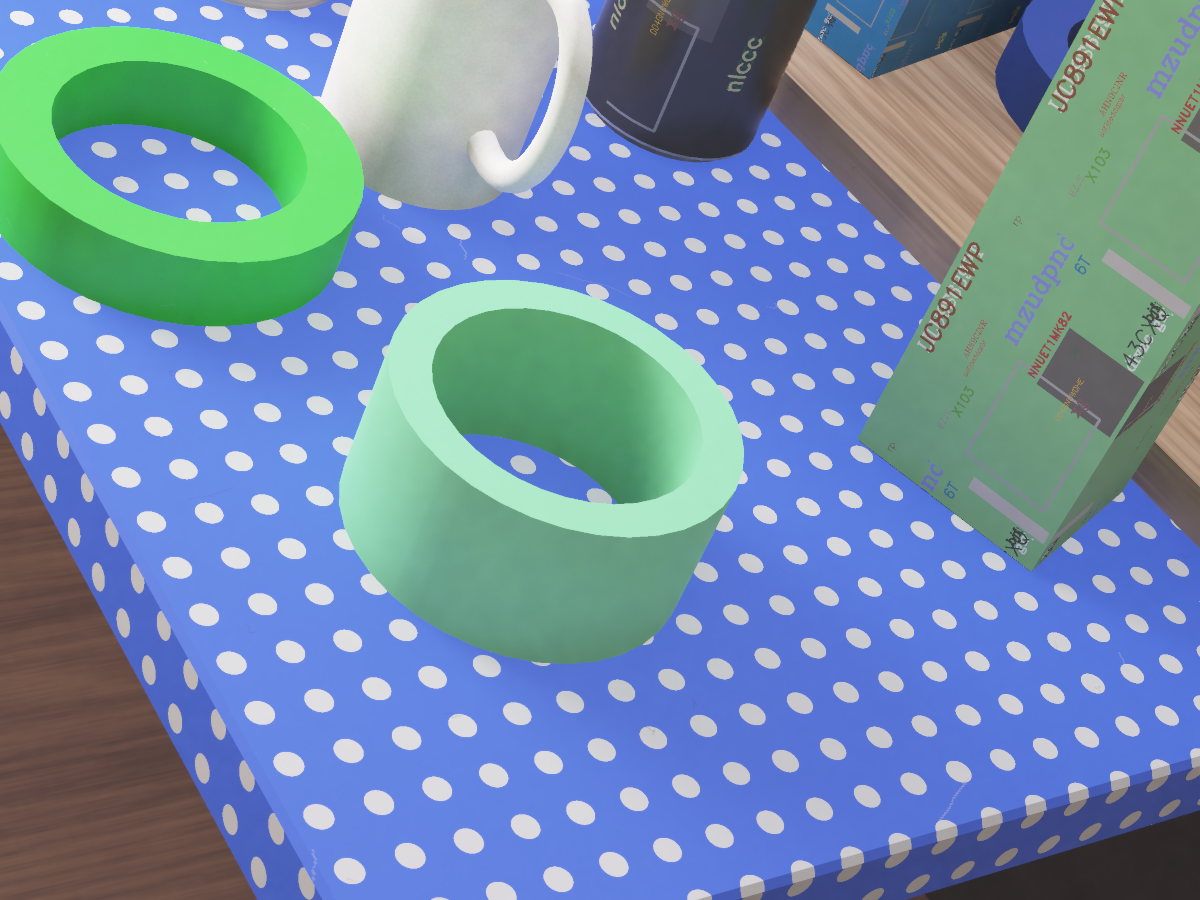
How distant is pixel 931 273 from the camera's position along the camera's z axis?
2.894 ft

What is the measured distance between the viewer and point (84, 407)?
2.263 ft

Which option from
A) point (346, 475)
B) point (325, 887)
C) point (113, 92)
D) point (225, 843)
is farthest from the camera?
point (225, 843)

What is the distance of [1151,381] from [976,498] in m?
0.07

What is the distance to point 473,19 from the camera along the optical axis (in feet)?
2.51

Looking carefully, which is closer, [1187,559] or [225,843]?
[1187,559]

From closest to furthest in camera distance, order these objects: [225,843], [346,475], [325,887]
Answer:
[325,887] → [346,475] → [225,843]

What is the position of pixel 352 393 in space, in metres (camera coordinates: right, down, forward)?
(-0.070, -0.016, 0.732)

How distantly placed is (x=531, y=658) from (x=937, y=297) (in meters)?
0.18

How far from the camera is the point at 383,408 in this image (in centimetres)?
66.8

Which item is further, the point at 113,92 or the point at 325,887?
the point at 113,92

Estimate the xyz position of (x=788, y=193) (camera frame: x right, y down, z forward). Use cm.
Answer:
(6.5, -8.9, 89.0)

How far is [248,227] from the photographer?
73.2 centimetres

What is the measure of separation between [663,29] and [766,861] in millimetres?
313

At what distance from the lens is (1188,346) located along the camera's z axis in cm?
74.3

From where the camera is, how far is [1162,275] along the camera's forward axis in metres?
0.71

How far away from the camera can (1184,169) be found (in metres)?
0.70

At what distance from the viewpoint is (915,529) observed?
77.4cm

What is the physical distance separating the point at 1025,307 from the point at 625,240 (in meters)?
0.15

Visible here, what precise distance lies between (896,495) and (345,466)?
18.1cm

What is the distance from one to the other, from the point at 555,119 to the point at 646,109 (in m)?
0.12

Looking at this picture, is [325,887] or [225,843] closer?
[325,887]

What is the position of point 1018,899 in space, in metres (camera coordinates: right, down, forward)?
(0.262, 0.281, 1.612)
